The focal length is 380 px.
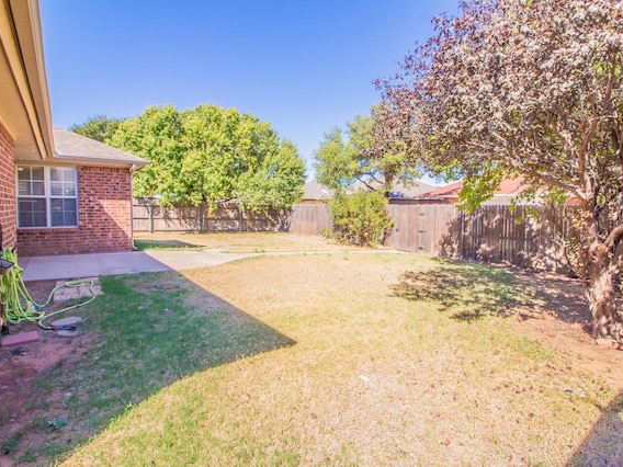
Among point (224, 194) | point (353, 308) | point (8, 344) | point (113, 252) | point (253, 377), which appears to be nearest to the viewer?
point (253, 377)

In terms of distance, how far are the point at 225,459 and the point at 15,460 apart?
1192 mm

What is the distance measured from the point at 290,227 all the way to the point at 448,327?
19848 millimetres

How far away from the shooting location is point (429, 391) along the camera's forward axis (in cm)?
311

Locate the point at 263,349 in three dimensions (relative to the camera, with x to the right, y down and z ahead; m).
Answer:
(-0.50, 1.22, 3.99)

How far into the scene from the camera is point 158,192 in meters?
20.7

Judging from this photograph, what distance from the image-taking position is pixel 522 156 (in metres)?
4.23

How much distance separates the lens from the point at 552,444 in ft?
7.90

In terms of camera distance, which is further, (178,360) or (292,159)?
(292,159)

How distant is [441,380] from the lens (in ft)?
10.8

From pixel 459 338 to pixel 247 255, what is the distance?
800 cm

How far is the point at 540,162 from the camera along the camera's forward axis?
13.8ft

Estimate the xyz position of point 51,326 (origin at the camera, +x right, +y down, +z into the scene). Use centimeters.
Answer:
(-320, 114, 467)

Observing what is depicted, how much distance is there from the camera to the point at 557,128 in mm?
4062

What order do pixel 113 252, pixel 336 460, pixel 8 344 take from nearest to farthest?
pixel 336 460, pixel 8 344, pixel 113 252

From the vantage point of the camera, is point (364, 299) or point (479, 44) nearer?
point (479, 44)

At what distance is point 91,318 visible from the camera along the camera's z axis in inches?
196

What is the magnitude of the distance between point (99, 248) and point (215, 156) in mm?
12252

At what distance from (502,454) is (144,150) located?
22.7m

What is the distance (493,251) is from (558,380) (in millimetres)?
8135

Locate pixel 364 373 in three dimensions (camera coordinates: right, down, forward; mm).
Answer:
(491, 1287, 3456)

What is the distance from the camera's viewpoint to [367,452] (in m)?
2.33
